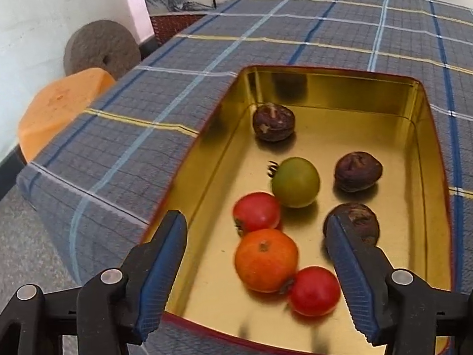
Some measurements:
Do you know how wide the orange fruit seen at (266, 256) is? Answer in millimeters. Roughly is fine. Spell it out.
Answer:
thirty-seven millimetres
